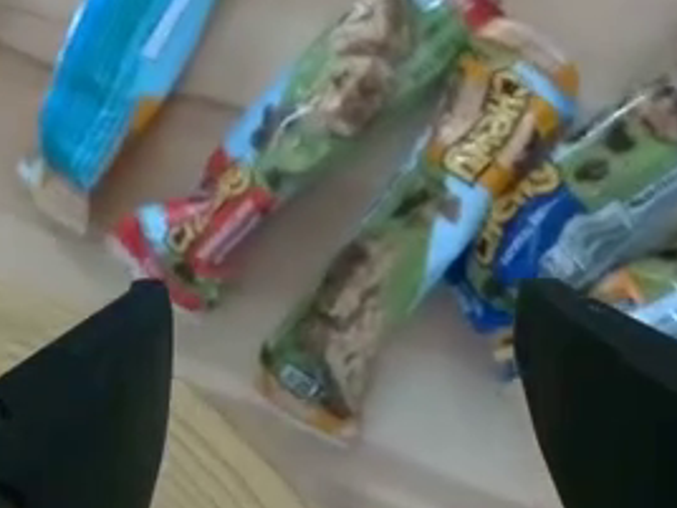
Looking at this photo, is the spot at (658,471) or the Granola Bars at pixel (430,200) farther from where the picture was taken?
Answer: The Granola Bars at pixel (430,200).
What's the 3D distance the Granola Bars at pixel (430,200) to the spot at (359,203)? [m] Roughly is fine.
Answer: 0.03 metres.
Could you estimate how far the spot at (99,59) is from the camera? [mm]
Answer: 240 millimetres.
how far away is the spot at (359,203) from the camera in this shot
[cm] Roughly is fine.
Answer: 25 centimetres.
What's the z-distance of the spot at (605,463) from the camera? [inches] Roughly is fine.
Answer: 4 inches.
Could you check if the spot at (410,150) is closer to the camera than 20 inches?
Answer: Yes.
